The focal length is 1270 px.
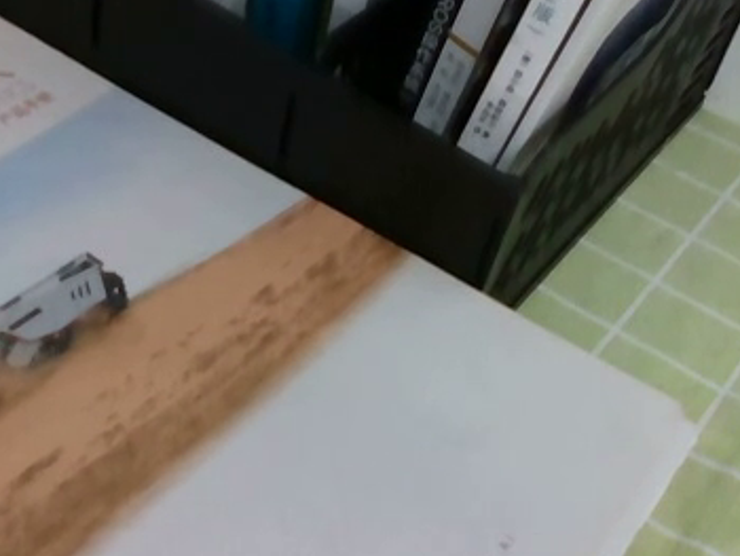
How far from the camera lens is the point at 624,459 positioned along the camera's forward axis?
0.385 metres

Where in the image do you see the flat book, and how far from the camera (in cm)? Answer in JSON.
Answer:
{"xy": [208, 493], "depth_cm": 34.7}

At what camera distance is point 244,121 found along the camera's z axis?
449 mm

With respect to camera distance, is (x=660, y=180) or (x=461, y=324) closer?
(x=461, y=324)

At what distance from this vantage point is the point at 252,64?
1.420 ft

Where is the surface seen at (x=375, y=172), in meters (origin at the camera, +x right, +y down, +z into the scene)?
(0.002, -0.035, 0.426)

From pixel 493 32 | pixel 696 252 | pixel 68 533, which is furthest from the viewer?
pixel 696 252

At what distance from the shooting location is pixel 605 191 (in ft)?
1.769

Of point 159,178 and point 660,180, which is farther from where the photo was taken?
point 660,180

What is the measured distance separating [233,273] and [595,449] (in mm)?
127

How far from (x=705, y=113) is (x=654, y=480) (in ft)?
0.978

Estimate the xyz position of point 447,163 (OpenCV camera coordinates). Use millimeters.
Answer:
(24, -36, 406)

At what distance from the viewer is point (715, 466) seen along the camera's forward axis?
461 mm

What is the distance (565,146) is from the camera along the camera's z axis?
0.426 meters

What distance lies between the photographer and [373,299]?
0.416 metres

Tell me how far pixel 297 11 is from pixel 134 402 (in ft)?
0.554

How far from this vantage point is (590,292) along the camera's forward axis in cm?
51.9

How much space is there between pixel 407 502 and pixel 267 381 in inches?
2.28
